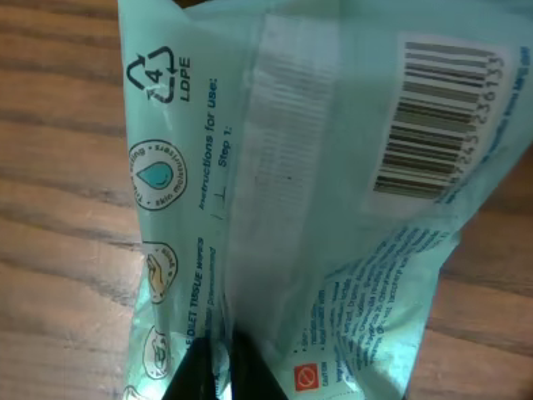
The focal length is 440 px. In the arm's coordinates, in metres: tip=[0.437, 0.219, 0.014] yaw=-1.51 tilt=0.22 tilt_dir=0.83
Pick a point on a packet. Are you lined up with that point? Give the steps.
Packet: at (343, 99)
Where the gripper would land: (214, 360)
Error right in the image ≈ 0.025 m
Error up in the image ≈ 0.058 m
Image right, in the arm's axes = (cos(yaw), sin(yaw)) = (cos(-1.51), sin(-1.51)) = (0.061, -0.998)
Image up, in the arm's axes = (-sin(yaw), cos(yaw)) = (0.998, 0.061)
Move = error right × image right + error up × image up = 0.025 × (0.061, -0.998) + 0.058 × (0.998, 0.061) = (0.059, -0.021) m
Goal = tip + move = (0.437, 0.219) + (0.059, -0.021) = (0.496, 0.198) m
Distance to move = √(0.059² + (-0.021)²) = 0.063 m
Lined up (within 0.02 m)? 0.063 ≥ 0.02, so no
